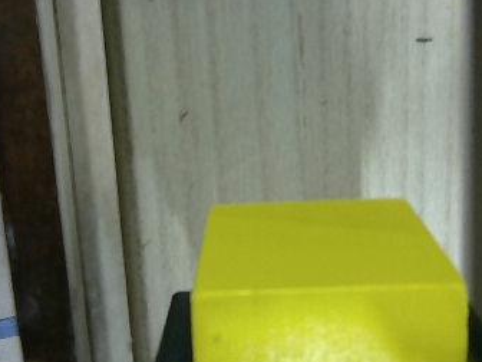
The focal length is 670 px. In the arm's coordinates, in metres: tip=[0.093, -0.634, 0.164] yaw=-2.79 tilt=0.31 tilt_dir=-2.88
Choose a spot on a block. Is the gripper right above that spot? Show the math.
Block: at (329, 306)
Spot straight below the gripper: (316, 326)
Error right in the image ~ -0.009 m
Error up in the image ~ 0.021 m
Image right, in the arm's axes = (cos(yaw), sin(yaw)) = (cos(-2.79), sin(-2.79)) = (-0.939, -0.344)
Image up, in the arm's axes = (-sin(yaw), cos(yaw)) = (0.344, -0.939)
Move = error right * image right + error up * image up = -0.009 * (-0.939, -0.344) + 0.021 * (0.344, -0.939) = (0.016, -0.017) m
Target = tip + move = (0.093, -0.634) + (0.016, -0.017) = (0.109, -0.651) m
Length of the move = sqrt(0.016**2 + (-0.017)**2) = 0.023 m
Lined up (within 0.02 m)? 0.023 >= 0.02, so no
